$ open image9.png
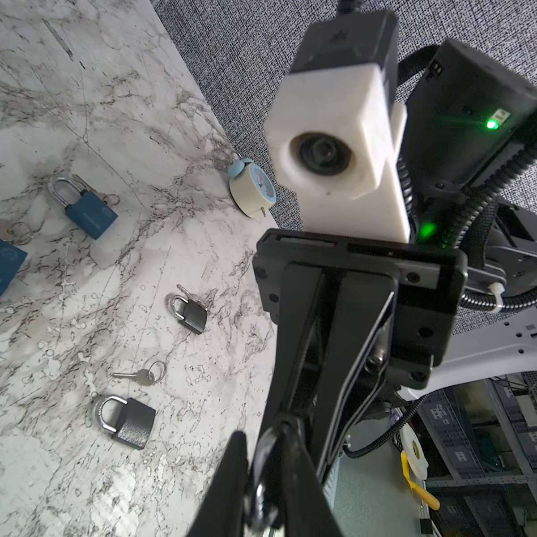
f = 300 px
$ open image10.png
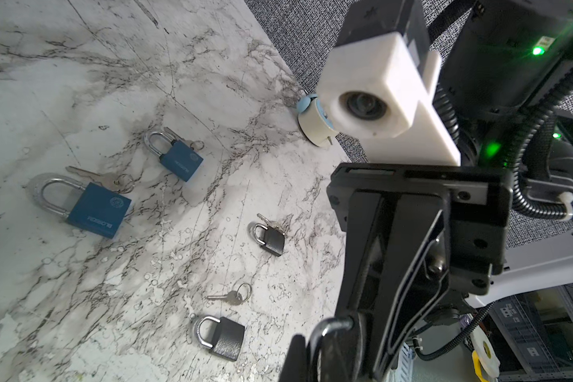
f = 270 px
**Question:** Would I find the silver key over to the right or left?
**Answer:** left

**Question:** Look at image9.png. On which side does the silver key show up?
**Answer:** left

